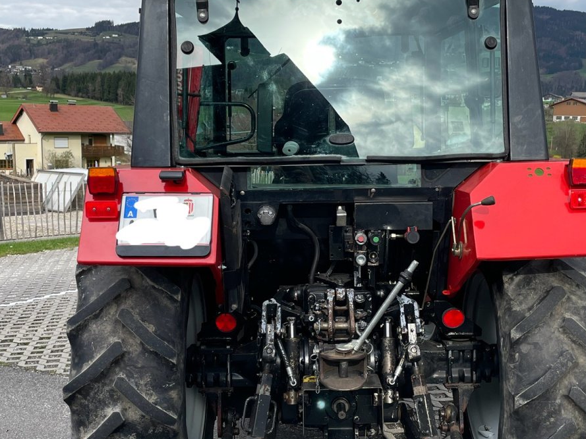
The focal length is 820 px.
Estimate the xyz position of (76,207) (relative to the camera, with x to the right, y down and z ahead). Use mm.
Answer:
(-5238, -282, 19927)

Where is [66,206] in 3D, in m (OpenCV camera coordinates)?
(-5.07, -0.29, 18.45)

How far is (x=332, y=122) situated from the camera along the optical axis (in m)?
3.44

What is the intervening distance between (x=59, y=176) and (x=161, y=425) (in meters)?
25.7

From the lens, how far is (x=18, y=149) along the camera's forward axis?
72065 mm

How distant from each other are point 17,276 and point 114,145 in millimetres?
62248

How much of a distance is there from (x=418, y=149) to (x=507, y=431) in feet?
3.96

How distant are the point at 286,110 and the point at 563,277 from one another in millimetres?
1318

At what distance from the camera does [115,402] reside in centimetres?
308

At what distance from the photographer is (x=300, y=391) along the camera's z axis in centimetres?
337

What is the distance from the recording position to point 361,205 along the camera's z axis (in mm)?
3312

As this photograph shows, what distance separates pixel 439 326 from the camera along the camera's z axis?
3.78 meters

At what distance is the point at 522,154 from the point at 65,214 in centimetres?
1569

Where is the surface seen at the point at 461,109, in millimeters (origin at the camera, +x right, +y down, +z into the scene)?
(717, -469, 3464)

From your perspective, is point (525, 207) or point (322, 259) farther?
point (322, 259)

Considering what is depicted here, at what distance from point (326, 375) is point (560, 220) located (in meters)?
1.10

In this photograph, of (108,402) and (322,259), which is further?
(322,259)

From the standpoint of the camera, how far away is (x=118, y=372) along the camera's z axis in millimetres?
3088

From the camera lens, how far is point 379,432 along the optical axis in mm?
3569

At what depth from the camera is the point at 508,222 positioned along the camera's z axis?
3.04 metres
